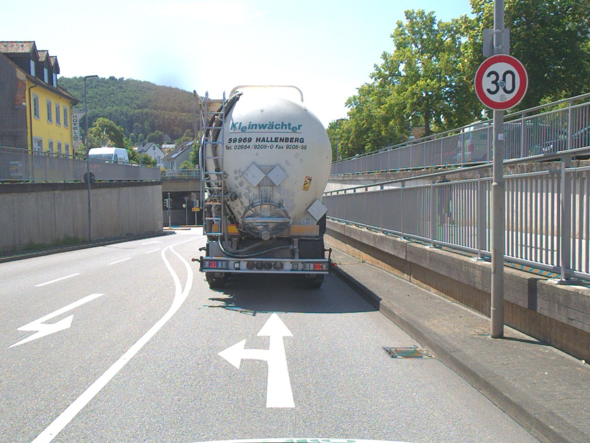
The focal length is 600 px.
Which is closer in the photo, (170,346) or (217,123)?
(170,346)

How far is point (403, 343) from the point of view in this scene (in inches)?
291

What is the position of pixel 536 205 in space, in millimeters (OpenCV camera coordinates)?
(2806, -179, 7000)

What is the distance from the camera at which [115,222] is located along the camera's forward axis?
124 ft

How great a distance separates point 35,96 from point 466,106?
106 feet

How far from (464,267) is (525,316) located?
6.34 feet

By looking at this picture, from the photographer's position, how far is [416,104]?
34035 millimetres

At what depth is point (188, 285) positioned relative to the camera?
13.3 meters

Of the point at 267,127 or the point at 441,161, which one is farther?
the point at 441,161

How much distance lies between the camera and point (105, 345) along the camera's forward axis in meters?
7.00

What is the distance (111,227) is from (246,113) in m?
28.2

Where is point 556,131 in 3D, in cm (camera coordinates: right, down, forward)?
(603, -198, 1391)

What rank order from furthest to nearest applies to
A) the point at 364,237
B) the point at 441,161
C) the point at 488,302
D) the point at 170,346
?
the point at 441,161 → the point at 364,237 → the point at 488,302 → the point at 170,346

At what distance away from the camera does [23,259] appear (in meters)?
20.4

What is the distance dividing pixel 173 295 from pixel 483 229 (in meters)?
6.00

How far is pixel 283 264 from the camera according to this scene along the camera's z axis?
10.4 metres

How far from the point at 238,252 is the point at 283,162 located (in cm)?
172

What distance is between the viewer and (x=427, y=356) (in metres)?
6.84

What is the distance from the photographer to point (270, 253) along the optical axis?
10.9 metres

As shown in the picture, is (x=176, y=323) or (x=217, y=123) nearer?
(x=176, y=323)

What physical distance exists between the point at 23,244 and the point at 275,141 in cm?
1652

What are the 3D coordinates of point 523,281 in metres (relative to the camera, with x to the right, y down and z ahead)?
(2.64, 0.66, 6.98)

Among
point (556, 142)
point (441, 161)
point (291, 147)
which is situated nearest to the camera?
point (291, 147)
